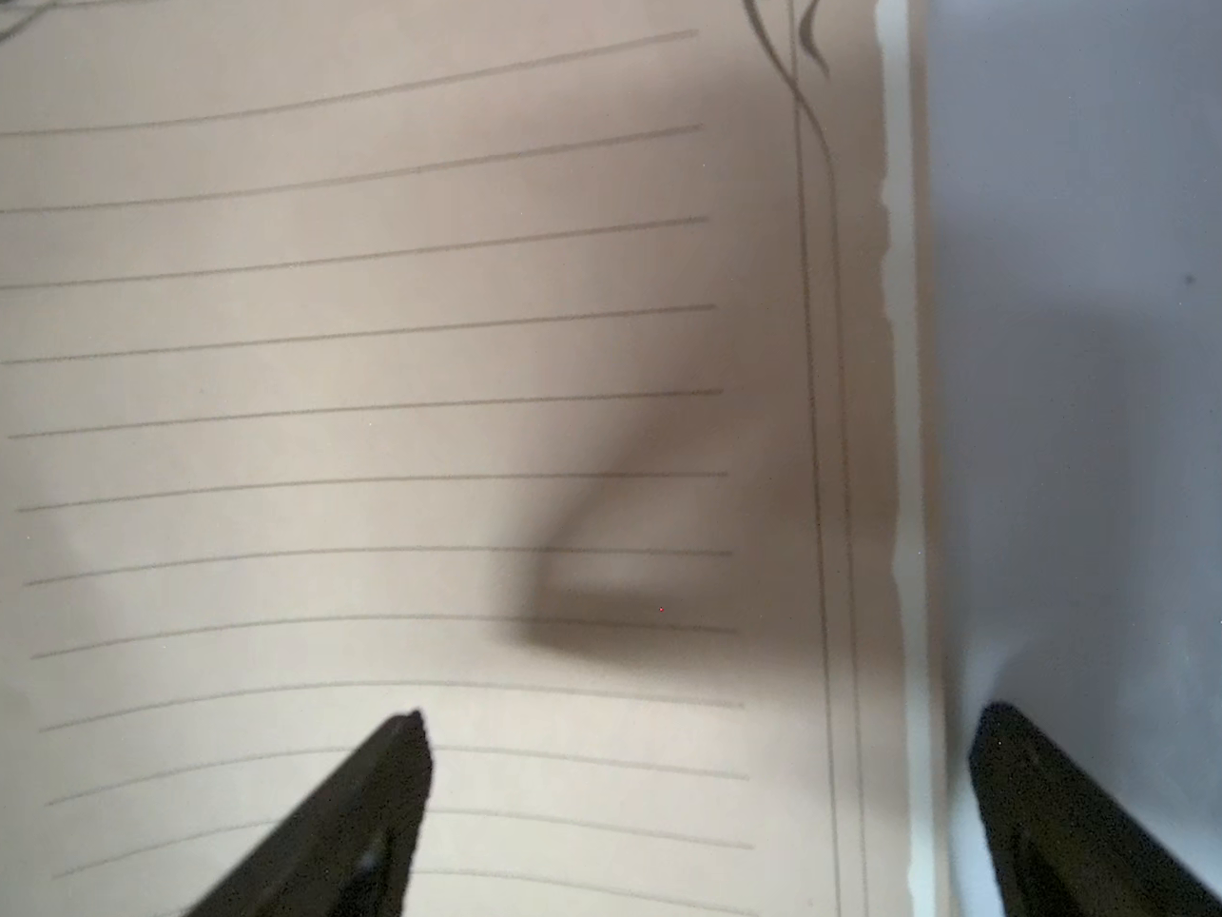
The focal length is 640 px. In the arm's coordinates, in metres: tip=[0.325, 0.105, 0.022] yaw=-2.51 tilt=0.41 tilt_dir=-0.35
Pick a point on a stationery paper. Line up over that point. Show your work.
Stationery paper: pixel (353, 368)
Spot straight below the gripper: (703, 703)
Error right in the picture ≈ -0.061 m
Error up in the picture ≈ 0.051 m
Picture right, in the arm's axes = (cos(yaw), sin(yaw)) = (cos(-2.51), sin(-2.51)) = (-0.807, -0.590)
Picture up, in the arm's axes = (-sin(yaw), cos(yaw)) = (0.590, -0.807)
Move = error right × picture right + error up × picture up = -0.061 × (-0.807, -0.590) + 0.051 × (0.590, -0.807) = (0.079, -0.005) m
Goal = tip + move = (0.325, 0.105) + (0.079, -0.005) = (0.404, 0.100) m
Distance to move = √(0.079² + (-0.005)²) = 0.079 m
Lined up to begin with (within 0.02 m)? 0.079 ≥ 0.02, so no
